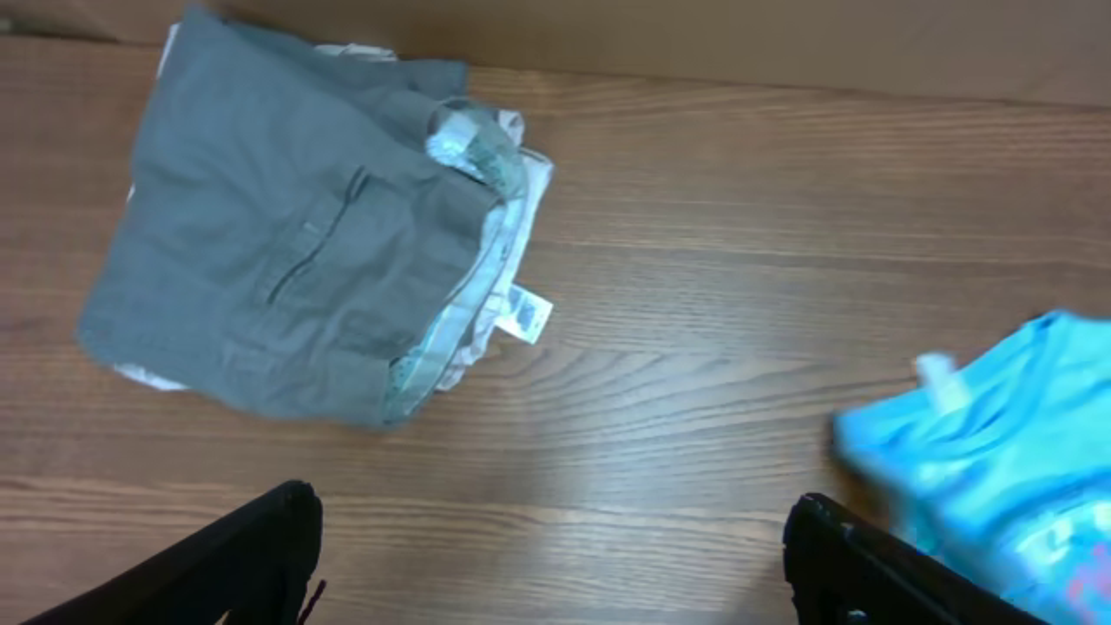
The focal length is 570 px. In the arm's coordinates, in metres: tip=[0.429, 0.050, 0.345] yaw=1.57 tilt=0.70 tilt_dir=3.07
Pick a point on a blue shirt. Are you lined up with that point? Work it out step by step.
Blue shirt: pixel (997, 433)
Going straight down, the gripper lands at: (530, 464)
Offset right in the picture ~ 0.338 m
Offset up in the picture ~ 0.024 m
Picture right, in the arm's axes = (cos(yaw), sin(yaw)) = (cos(1.57), sin(1.57)) = (0.001, 1.000)
Picture up, in the arm's axes = (-sin(yaw), cos(yaw)) = (-1.000, 0.001)
Move = offset right * picture right + offset up * picture up = 0.338 * (0.001, 1.000) + 0.024 * (-1.000, 0.001) = (-0.024, 0.338) m
Goal = tip + move = (0.429, 0.050) + (-0.024, 0.338) = (0.405, 0.388) m
Length of the move = sqrt((-0.024)**2 + 0.338**2) = 0.339 m
Lined up (within 0.02 m)? 0.339 >= 0.02, so no
